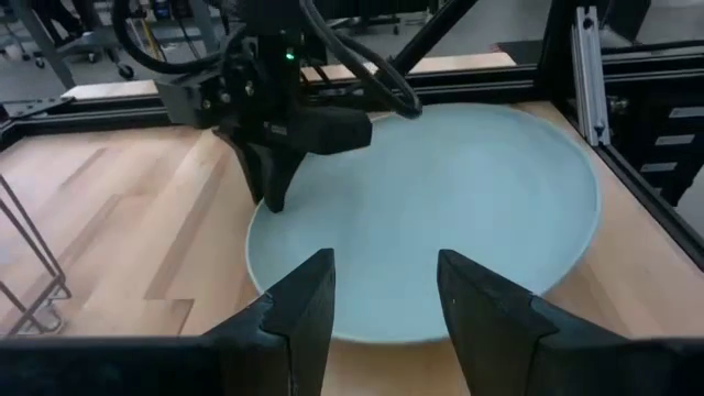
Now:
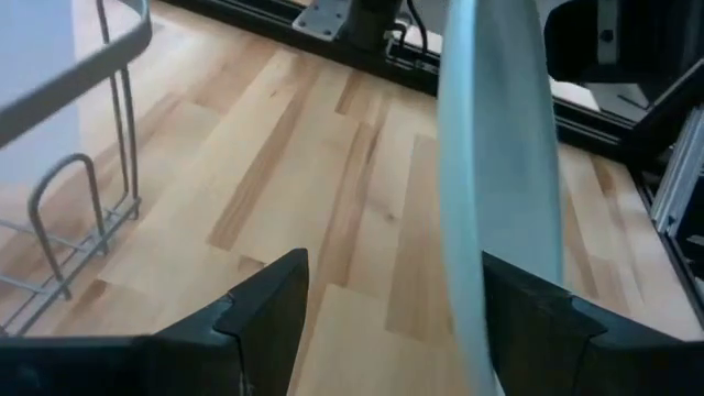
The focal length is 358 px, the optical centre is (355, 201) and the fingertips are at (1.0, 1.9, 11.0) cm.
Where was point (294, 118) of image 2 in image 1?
[219, 178]
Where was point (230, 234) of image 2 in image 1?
[164, 287]
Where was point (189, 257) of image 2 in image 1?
[128, 315]
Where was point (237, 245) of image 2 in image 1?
[169, 293]
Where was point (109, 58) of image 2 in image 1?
out of view
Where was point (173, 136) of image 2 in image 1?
[118, 224]
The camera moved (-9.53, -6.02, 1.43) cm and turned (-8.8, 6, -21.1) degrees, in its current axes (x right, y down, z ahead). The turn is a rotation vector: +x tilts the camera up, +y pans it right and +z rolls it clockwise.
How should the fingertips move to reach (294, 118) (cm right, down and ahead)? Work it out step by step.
In image 1: (219, 178)
Lens distortion: small
Without the rotation = (219, 178) rotated by (8.8, -6, 21.1) degrees = (199, 62)
Parallax in x = 199 - 294 = -95 px
Pixels from centre = 199 - 355 = -156 px
Depth = (focal length · move right - pixels from centre · move ahead) / parallax = (358 · (-9.53) - (-156) · 1.43) / (-95) = (-3411.74 - (-223.08)) / (-95) = -3188.66 / (-95) = 33.6 cm
Right of the camera = (x - centre x) · depth / focal length = (294 - 355) · 33.6 / 358 = -5.7 cm
Down from the camera = (y - centre y) · depth / focal length = (118 - 201) · 33.6 / 358 = -7.8 cm
Offset = (right, down, depth) - fingertips = (-5.7, -7.8, 33.6) - (1.0, 1.9, 11.0) = (-6.7, -9.7, 22.6) cm
Would closing now pinch that exact spot? no
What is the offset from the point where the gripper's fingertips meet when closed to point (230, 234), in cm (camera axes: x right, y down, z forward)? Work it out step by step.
In image 1: (164, 287)
Lens distortion: small
Without the rotation = (164, 287) rotated by (8.8, -6, 21.1) degrees = (106, 150)
Parallax in x = 106 - 230 = -124 px
Pixels from centre = 106 - 355 = -249 px
Depth = (focal length · move right - pixels from centre · move ahead) / parallax = (358 · (-9.53) - (-249) · 1.43) / (-124) = (-3411.74 - (-356.07)) / (-124) = -3055.67 / (-124) = 24.6 cm
Right of the camera = (x - centre x) · depth / focal length = (230 - 355) · 24.6 / 358 = -8.6 cm
Down from the camera = (y - centre y) · depth / focal length = (234 - 201) · 24.6 / 358 = 2.3 cm
Offset = (right, down, depth) - fingertips = (-8.6, 2.3, 24.6) - (1.0, 1.9, 11.0) = (-9.6, 0.4, 13.6) cm
Would closing now pinch that exact spot? no
